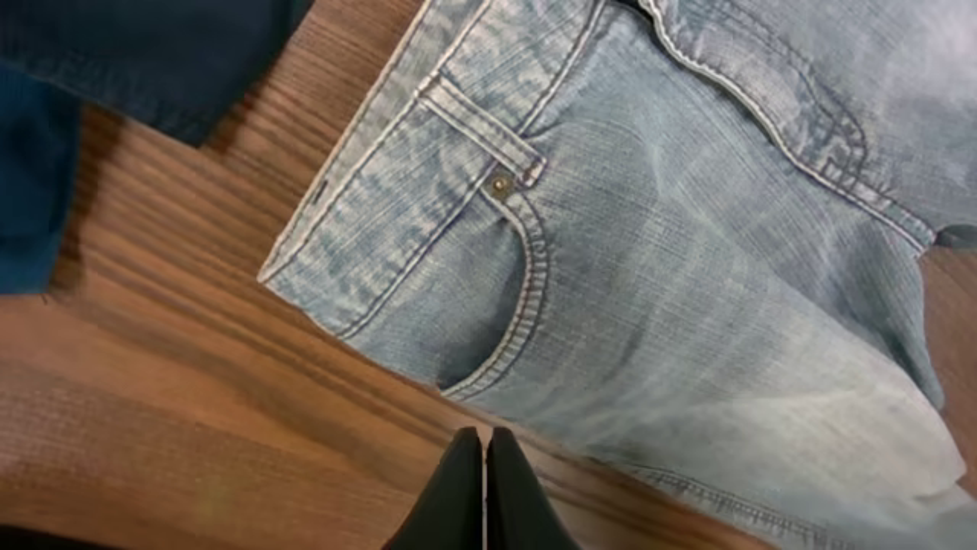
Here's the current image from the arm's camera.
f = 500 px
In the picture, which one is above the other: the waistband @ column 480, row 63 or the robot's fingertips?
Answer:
the waistband @ column 480, row 63
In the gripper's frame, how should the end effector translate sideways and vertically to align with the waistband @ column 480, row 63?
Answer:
left: 0.3 centimeters and up: 6.3 centimeters
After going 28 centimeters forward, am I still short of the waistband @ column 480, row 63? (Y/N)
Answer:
N
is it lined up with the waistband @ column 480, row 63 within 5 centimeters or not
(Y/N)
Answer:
N
